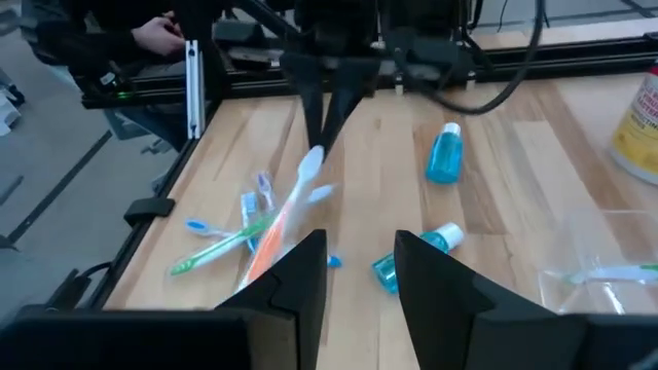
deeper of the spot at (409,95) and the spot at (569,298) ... spot at (409,95)
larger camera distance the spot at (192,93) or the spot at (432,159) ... spot at (192,93)
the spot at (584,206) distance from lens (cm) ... 34.0
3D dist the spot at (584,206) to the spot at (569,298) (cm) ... 11.3
